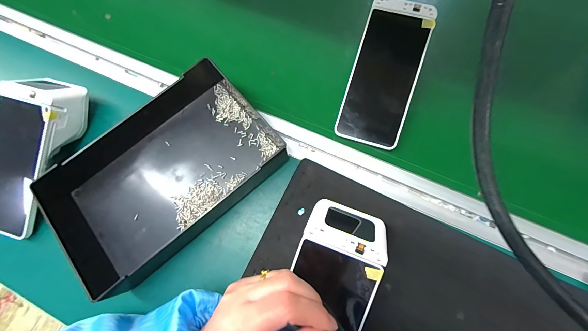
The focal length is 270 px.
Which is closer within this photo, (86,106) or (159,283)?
(159,283)

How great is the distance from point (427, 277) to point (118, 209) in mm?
384

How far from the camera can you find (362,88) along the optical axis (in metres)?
0.35

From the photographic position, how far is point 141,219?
0.34m

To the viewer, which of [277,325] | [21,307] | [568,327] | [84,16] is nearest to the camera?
[277,325]

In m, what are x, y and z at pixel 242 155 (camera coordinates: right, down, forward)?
(-0.068, -0.013, 0.356)

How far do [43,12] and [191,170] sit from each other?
1.880 ft

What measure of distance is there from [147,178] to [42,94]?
0.505ft

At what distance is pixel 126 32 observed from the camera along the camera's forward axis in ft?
2.42

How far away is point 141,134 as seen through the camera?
36.0cm

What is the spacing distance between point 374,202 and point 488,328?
0.569 feet

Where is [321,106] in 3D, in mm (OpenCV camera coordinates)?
(40, -85, 390)

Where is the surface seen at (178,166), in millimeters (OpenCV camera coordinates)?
(-152, 1, 353)

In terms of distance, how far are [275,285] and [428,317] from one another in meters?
0.20

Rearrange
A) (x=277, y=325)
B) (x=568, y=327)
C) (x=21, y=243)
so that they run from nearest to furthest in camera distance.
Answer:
(x=277, y=325) < (x=568, y=327) < (x=21, y=243)

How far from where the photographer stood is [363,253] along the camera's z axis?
0.814ft

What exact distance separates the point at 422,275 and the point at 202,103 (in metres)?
0.35

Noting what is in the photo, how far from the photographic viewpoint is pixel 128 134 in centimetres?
34.6

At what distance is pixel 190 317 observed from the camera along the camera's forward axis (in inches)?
8.89

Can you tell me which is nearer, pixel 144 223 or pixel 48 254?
pixel 144 223

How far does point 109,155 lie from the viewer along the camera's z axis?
1.151ft

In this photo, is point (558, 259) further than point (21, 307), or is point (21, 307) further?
point (21, 307)

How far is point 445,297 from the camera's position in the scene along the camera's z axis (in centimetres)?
29.1
